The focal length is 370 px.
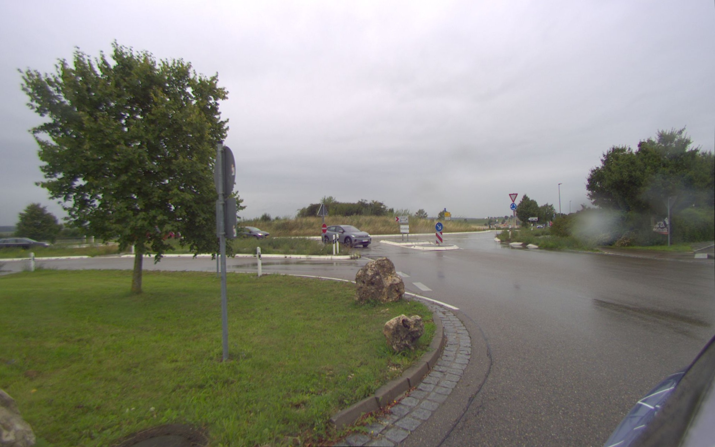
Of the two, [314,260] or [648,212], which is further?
[648,212]

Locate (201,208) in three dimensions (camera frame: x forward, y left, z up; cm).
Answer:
(869, 355, 24)

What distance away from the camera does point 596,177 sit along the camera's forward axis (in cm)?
2784

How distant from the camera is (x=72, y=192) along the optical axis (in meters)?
8.54

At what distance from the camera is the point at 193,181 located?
28.8 ft

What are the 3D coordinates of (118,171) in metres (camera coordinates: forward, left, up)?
(7.74, 4.91, 0.96)

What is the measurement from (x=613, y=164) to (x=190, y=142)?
29162 millimetres

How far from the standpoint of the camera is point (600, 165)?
2712cm

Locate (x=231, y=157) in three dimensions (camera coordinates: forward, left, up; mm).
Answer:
(4317, 1419, 700)

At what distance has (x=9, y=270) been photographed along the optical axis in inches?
866

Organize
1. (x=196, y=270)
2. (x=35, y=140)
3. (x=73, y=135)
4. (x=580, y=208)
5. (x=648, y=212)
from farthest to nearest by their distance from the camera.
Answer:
(x=580, y=208)
(x=648, y=212)
(x=196, y=270)
(x=35, y=140)
(x=73, y=135)

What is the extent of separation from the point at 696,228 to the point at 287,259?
24.9 metres

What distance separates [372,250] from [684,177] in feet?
56.4

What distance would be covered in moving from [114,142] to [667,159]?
25806mm

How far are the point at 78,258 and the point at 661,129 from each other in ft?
130

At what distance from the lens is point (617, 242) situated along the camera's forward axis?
23.5 meters

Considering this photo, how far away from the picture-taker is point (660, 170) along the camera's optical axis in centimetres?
2056

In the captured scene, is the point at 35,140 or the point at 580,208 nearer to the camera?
the point at 35,140

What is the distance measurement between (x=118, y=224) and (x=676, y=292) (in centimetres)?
1183

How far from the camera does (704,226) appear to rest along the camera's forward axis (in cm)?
2289

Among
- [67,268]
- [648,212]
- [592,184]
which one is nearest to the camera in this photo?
[67,268]

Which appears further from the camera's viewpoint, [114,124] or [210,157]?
[210,157]

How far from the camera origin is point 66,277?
16.0 m
